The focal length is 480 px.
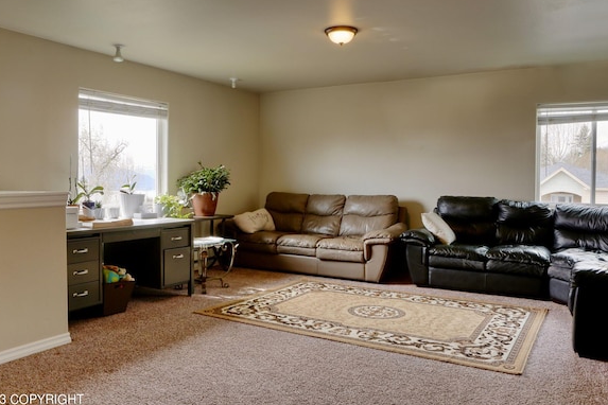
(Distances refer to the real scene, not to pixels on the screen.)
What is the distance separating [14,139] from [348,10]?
3.05 metres

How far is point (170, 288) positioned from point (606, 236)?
4.51 metres

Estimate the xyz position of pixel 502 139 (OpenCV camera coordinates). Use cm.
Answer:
(237, -75, 574)

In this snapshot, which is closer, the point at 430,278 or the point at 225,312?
the point at 225,312

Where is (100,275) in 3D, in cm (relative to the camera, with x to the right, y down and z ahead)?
(-167, 60, 399)

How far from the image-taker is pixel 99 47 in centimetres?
468

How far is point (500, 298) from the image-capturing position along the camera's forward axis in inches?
187

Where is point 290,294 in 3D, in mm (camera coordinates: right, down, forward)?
(-138, 918, 4855)

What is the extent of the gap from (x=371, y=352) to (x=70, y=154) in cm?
338

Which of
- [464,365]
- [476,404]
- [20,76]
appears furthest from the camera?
[20,76]

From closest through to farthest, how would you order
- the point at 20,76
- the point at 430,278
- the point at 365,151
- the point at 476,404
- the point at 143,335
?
the point at 476,404
the point at 143,335
the point at 20,76
the point at 430,278
the point at 365,151

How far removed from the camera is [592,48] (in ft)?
15.1

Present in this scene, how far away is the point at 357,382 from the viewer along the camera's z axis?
278cm

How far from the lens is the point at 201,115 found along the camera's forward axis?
6268 mm

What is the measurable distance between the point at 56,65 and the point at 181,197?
6.67ft

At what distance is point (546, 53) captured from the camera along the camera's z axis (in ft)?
15.9

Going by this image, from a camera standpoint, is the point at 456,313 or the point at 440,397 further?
the point at 456,313

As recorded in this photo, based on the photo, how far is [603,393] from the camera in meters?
2.64

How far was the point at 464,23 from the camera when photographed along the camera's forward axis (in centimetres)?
391

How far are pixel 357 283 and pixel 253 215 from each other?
5.75 feet

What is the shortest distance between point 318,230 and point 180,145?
2.08 meters

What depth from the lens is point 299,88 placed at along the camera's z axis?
22.9ft

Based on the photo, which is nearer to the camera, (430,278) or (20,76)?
(20,76)
